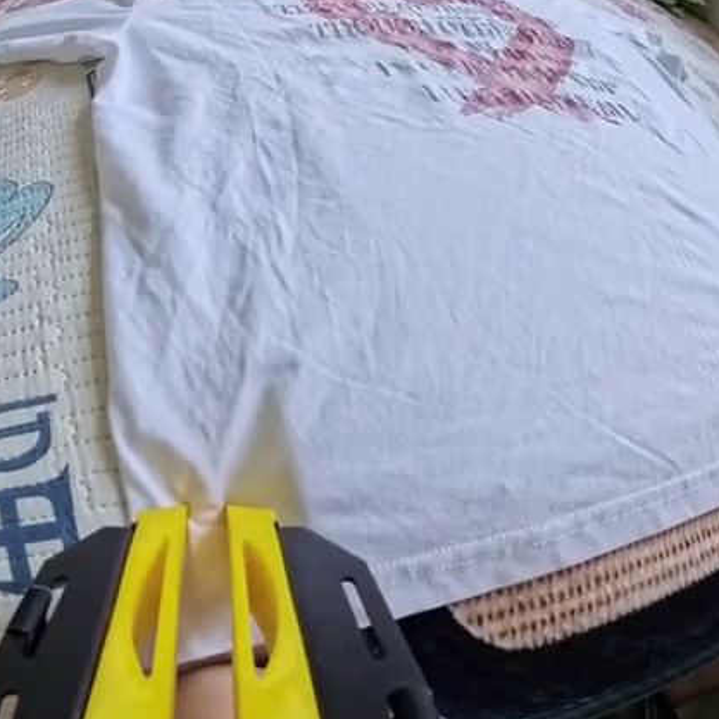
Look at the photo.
depth from camera for the point at [635, 490] -> 239 mm
What's the distance to the point at [114, 161] from the camera position? -> 303 mm
Along the viewing direction, how far away is the point at [76, 430]? -> 203 mm
